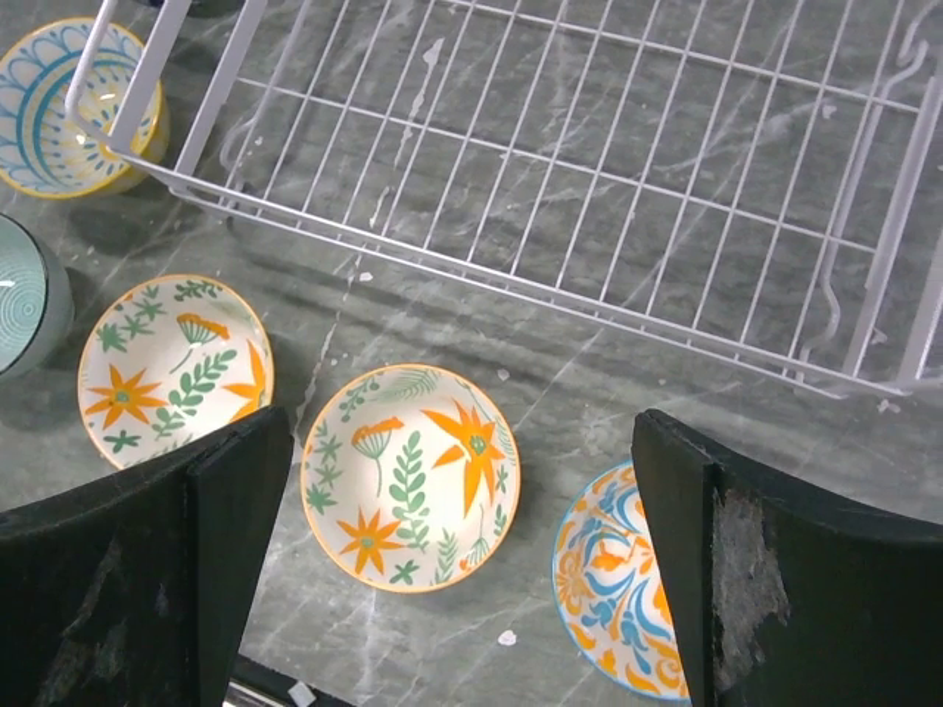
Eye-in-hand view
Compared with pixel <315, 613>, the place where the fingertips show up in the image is higher.
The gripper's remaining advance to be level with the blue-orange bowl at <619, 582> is 27 mm.
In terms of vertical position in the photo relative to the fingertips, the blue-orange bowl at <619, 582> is further down.
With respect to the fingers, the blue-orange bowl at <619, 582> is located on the right.
